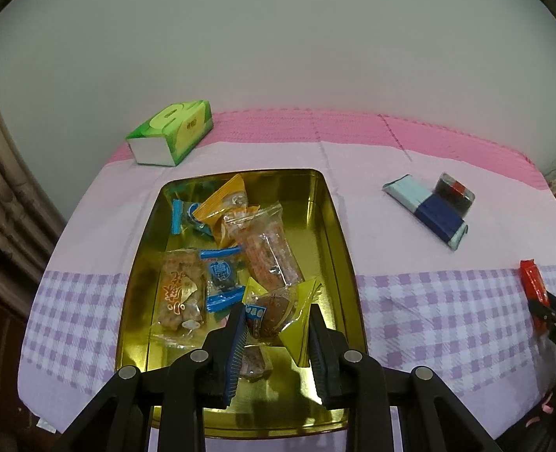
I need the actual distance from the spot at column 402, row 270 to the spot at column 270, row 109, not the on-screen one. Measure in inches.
16.1
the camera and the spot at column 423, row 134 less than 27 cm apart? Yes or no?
no
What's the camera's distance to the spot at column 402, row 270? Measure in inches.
8.6
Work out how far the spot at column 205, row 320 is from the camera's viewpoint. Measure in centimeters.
18.7
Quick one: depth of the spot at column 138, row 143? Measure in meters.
0.329
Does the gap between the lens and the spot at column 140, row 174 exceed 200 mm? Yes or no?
yes
